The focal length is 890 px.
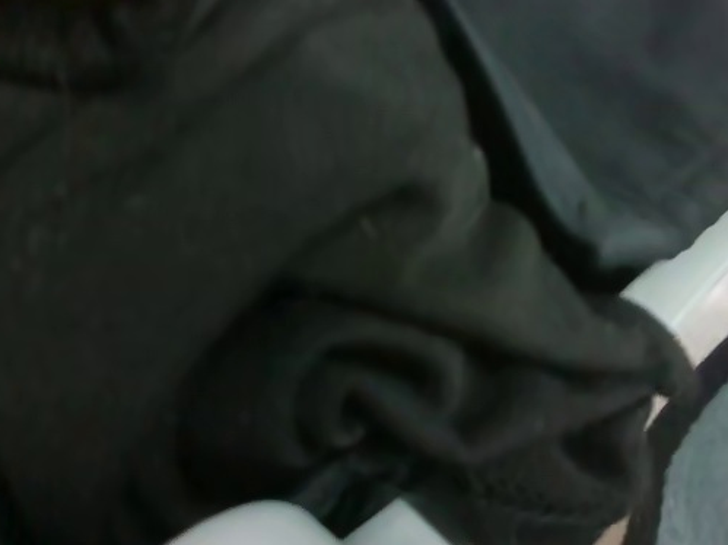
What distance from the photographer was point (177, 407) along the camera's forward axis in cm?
8.3

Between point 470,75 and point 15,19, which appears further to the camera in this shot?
point 470,75

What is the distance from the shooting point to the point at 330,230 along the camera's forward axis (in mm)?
82

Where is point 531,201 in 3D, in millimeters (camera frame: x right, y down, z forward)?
(22, -9, 120)

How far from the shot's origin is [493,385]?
0.315 ft

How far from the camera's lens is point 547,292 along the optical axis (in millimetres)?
101

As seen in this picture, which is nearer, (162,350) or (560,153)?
(162,350)

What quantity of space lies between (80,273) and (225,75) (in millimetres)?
24

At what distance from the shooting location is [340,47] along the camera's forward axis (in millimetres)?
93

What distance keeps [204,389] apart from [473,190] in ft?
0.112

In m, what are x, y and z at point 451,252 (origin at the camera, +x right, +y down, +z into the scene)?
(0.009, -0.002, 0.089)

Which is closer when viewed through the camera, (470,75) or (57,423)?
(57,423)

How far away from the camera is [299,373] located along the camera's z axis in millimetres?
81

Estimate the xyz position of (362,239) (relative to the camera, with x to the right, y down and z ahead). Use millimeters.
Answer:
(0, -3, 83)

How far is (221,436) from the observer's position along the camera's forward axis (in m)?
0.081

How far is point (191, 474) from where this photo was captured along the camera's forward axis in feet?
0.280

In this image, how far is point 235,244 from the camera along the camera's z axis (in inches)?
3.17

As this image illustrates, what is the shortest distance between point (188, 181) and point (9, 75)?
0.023 metres

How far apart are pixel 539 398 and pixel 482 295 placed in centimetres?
1.5
